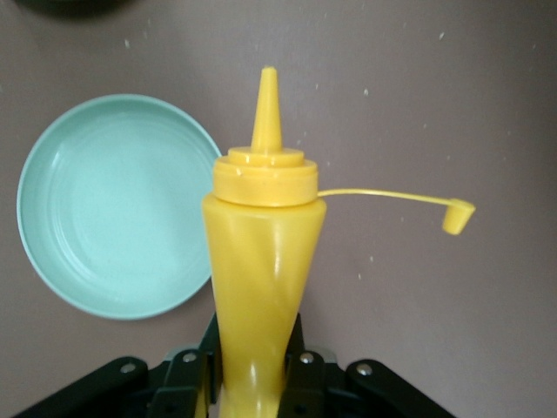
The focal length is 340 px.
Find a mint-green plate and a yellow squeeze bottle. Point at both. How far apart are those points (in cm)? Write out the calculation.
Mint-green plate: at (117, 178), depth ≈ 31.8 cm
Yellow squeeze bottle: at (264, 209), depth ≈ 10.7 cm
Offset across the image ≈ 15.3 cm
Depth offset = 31.8 - 10.7 = 21.1 cm
Straight-line distance = √(offset across the image² + depth offset²) = √(15.3² + 21.1²) = 26.1 cm
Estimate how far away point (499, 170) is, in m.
0.309
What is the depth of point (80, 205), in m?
0.319
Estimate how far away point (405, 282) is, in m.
0.312
